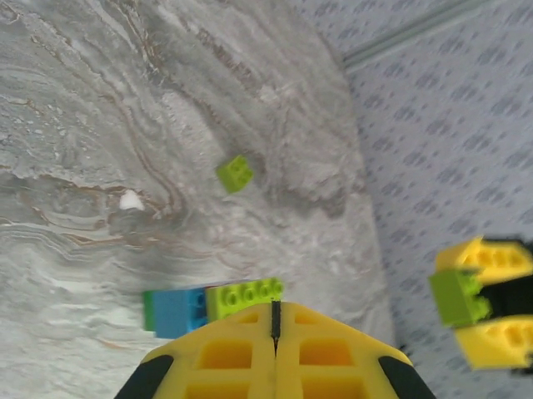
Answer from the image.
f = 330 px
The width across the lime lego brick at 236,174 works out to 3.6 cm.
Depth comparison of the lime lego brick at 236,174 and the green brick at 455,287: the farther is the lime lego brick.
